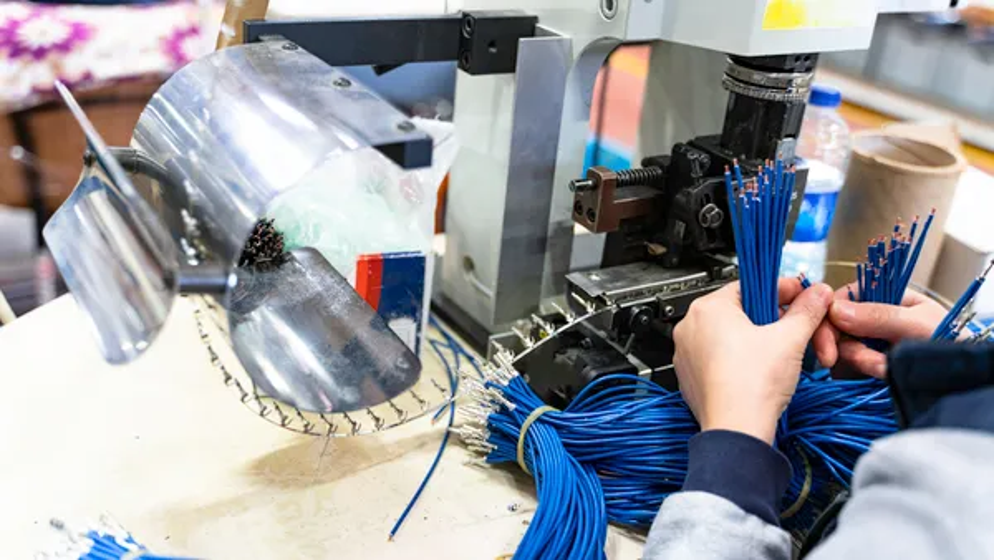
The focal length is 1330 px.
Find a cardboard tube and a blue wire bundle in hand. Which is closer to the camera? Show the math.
Cardboard tube: at (892, 197), depth ≈ 131.7 cm
Blue wire bundle in hand: at (759, 234), depth ≈ 102.3 cm
Compare the depths: 102.3 < 131.7
Closer to the camera: blue wire bundle in hand
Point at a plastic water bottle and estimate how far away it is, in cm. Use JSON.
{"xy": [819, 183], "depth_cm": 130.3}
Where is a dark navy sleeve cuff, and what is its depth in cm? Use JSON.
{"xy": [739, 471], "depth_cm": 94.2}
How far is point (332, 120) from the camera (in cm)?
94.8
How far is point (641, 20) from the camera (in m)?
1.14
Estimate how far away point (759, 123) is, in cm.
115.2
